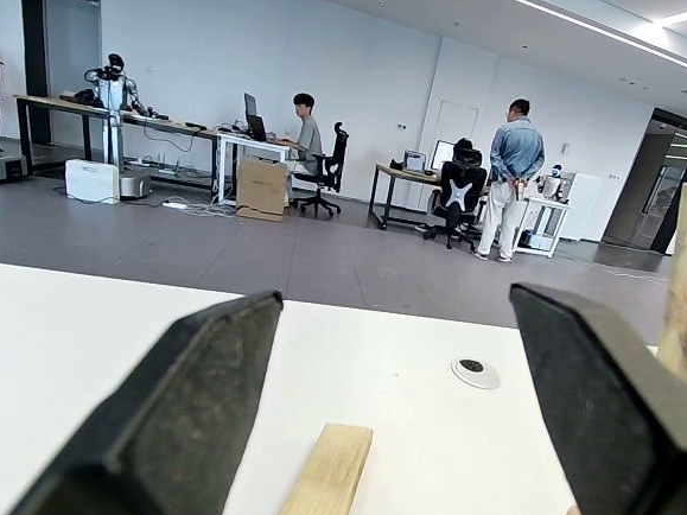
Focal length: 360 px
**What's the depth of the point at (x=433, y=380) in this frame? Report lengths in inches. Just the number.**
15.4

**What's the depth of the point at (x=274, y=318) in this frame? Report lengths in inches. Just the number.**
3.7

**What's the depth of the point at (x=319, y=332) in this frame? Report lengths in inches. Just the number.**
17.8

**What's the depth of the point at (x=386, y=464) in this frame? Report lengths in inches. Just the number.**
10.7

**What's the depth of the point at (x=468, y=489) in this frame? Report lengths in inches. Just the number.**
10.2

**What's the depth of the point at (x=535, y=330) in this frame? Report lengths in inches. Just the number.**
3.1

